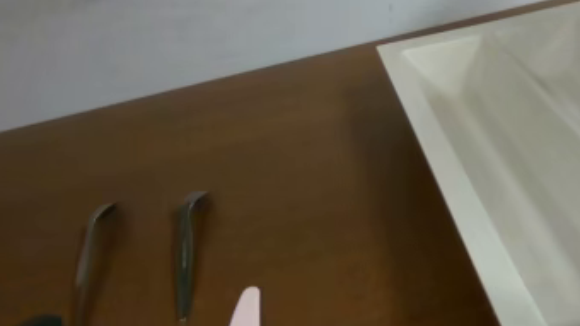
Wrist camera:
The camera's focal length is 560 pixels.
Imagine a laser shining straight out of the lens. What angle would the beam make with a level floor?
33°

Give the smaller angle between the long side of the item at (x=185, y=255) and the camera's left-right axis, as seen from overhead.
88°

